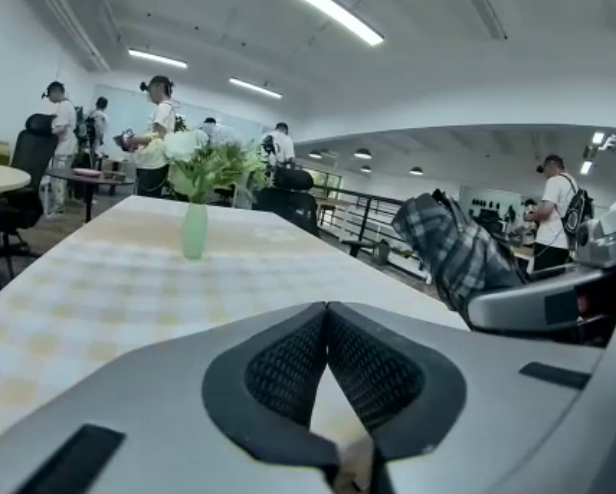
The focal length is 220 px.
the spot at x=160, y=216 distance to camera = 30.3in
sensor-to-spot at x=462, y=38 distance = 77.4in
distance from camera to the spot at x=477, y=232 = 5.9in
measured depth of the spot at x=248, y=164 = 19.1in
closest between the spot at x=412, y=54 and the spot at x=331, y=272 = the spot at x=331, y=272
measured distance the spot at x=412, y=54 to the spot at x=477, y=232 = 193.6in
